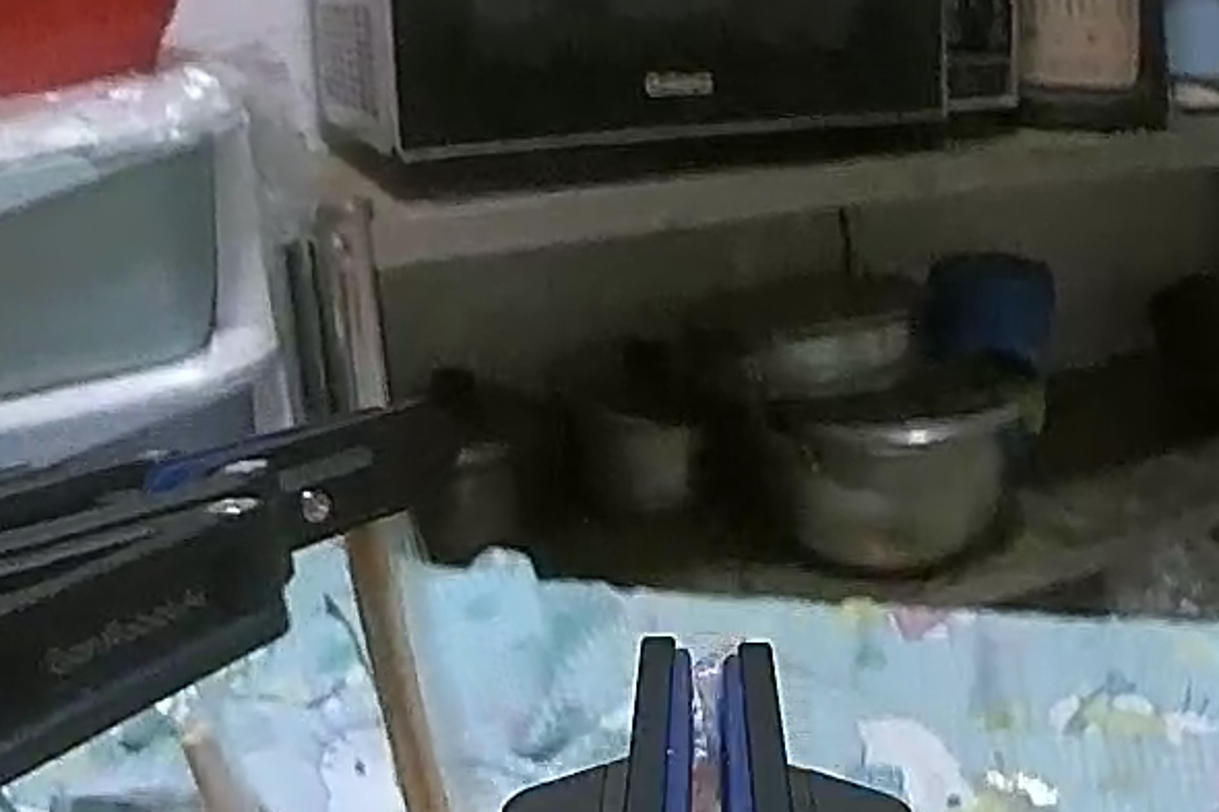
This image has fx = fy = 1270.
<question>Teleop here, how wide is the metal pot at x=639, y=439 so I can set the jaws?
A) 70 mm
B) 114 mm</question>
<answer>B</answer>
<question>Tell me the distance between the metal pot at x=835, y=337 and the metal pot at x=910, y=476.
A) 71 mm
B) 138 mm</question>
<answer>B</answer>
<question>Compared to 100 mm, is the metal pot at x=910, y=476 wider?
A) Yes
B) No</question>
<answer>A</answer>
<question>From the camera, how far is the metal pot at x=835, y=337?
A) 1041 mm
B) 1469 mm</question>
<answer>A</answer>
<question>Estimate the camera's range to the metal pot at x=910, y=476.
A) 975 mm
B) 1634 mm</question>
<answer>A</answer>
